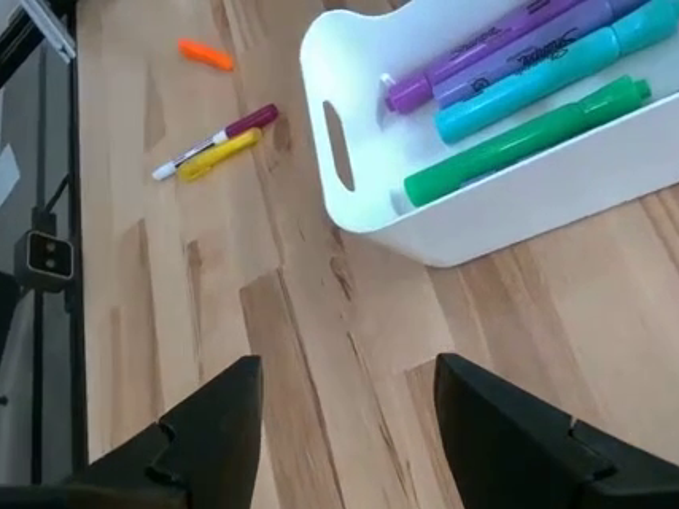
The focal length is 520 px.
Query: A shout from the camera bounces off each object. Which of the purple marker @ x=466, y=88 or the white cap @ x=166, y=169 sends its echo back quicker?
Result: The purple marker.
Query: Horizontally in the camera view, the space between the purple marker @ x=466, y=88 and the white cap @ x=166, y=169 lies on which side of the purple marker @ x=466, y=88, right or left?
Result: Left.
Query: Looking from the camera, where would a wedge on the purple marker @ x=466, y=88 stop it from drifting sideways into the white cap @ x=166, y=169, left or right?
Result: Left.
Query: Suppose the wrist-camera picture is spun 180 degrees. Of the white cap @ x=166, y=169 or the orange marker @ x=194, y=50, which ends up closer to the image's bottom?
Result: The orange marker.
